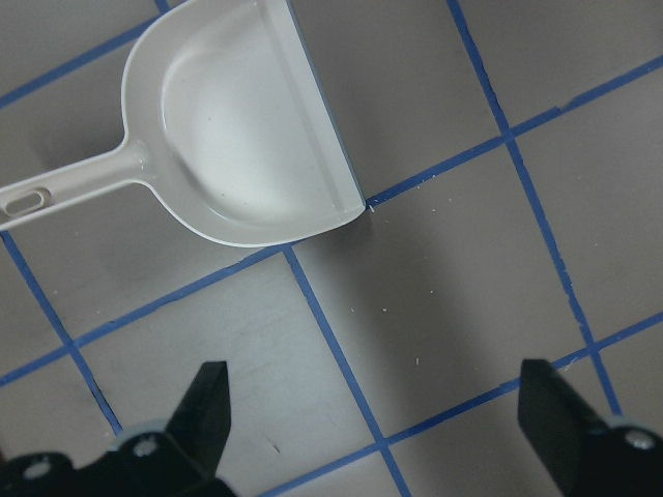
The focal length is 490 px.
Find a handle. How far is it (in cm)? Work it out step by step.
Position in the image: (49, 192)
Edges: (65, 166), (78, 202)
Apparent span = √((78 − 65)² + (202 − 166)²) = 38 px
Physical span ≈ 3.0 cm
Distance = focal length × physical span / apparent span = 490 × 3.0 / 38 = 38.7 cm
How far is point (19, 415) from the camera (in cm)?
49.8
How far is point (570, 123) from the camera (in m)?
0.466
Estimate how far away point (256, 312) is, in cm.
48.7
